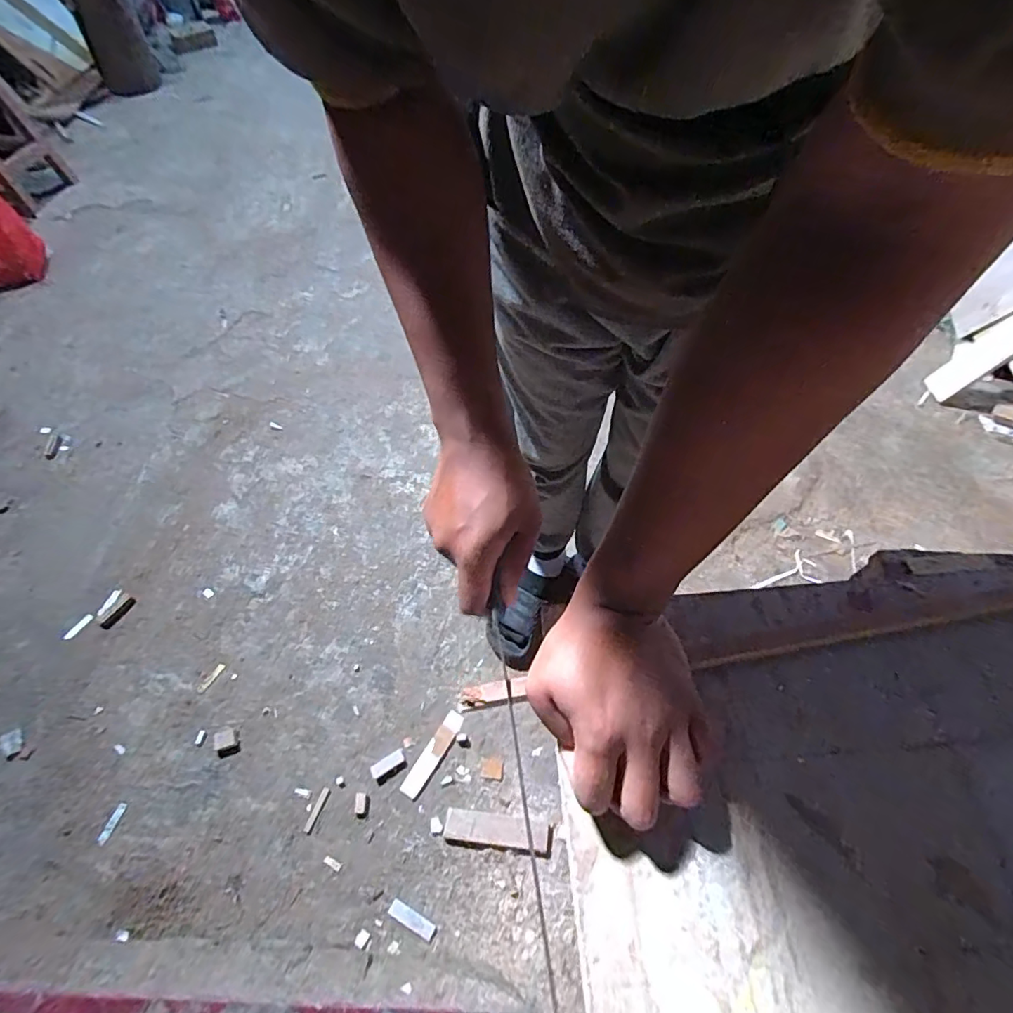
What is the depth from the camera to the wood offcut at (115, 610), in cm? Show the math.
Opposite edges: (128, 593), (100, 627)
Physical size across the view: about 9.6 cm
Size in pixels = sqrt((128 - 100)^2 + (627 - 593)^2) = 44 px
Focal length: about 520 px
Distance from the camera = focal length * physical size / size in pixels = 520 * 9.6 / 44 = 113.5 cm
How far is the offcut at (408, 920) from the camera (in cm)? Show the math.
Opposite edges: (390, 905), (434, 935)
Physical size across the view: about 8.6 cm
Size in pixels = sqrt((434 - 390)^2 + (935 - 905)^2) = 53 px
Distance from the camera = focal length * physical size / size in pixels = 520 * 8.6 / 53 = 84.4 cm
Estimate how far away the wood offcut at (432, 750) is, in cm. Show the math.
Opposite edges: (461, 714), (405, 795)
Physical size across the view: about 18.3 cm
Size in pixels = sqrt((461 - 405)^2 + (795 - 714)^2) = 98 px
Distance from the camera = focal length * physical size / size in pixels = 520 * 18.3 / 98 = 97.1 cm
